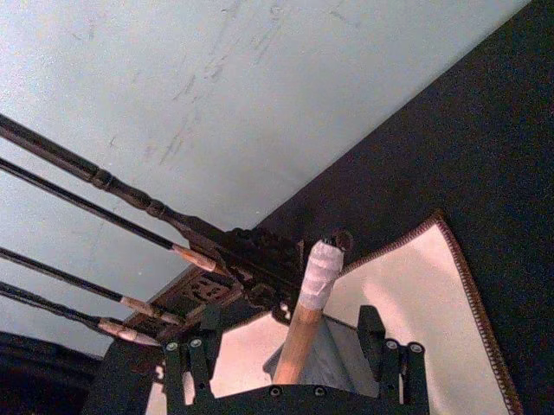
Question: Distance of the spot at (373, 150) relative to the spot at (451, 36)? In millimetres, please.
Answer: 121 mm

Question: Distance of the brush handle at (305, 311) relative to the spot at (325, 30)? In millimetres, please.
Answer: 257 mm

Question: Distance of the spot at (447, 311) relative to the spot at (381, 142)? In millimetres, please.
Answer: 193 mm

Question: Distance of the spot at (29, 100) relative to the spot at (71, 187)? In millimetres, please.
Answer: 137 mm

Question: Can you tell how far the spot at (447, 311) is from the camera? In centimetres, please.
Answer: 20.7 cm

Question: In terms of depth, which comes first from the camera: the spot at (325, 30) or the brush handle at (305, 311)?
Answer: the brush handle at (305, 311)

